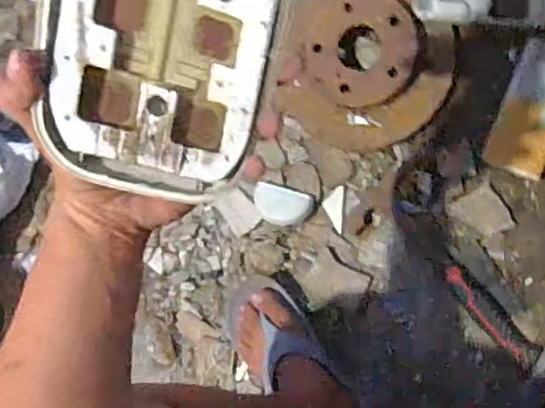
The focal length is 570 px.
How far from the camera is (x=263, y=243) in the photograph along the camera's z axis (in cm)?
84.3

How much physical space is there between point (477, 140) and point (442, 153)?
0.051 metres

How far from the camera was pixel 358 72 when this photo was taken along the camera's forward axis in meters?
0.796

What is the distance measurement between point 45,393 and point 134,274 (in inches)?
3.46

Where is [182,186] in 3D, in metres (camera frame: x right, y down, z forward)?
(-0.048, -0.008, 0.357)

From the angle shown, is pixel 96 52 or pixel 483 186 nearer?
pixel 96 52

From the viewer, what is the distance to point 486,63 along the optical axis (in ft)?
2.527

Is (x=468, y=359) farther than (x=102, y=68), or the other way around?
(x=468, y=359)

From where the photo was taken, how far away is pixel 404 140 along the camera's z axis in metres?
0.813

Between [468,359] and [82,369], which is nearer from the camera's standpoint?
[82,369]

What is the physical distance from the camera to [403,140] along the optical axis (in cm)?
81.3

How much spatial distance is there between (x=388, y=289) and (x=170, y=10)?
54.3cm

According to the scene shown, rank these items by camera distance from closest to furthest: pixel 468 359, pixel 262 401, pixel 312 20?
pixel 262 401 < pixel 468 359 < pixel 312 20

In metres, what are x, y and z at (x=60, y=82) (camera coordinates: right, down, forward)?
(-0.103, -0.058, 0.331)

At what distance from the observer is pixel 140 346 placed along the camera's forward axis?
87.9cm

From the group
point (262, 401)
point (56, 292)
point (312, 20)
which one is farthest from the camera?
point (312, 20)

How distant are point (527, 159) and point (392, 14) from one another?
26.1cm

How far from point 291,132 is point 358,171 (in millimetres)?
111

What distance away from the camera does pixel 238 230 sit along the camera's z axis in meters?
0.856

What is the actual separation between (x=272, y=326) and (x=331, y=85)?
1.096 feet

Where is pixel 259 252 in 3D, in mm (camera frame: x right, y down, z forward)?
(-12, 74, 843)

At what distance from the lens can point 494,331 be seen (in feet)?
2.364

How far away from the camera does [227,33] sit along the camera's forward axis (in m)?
0.355
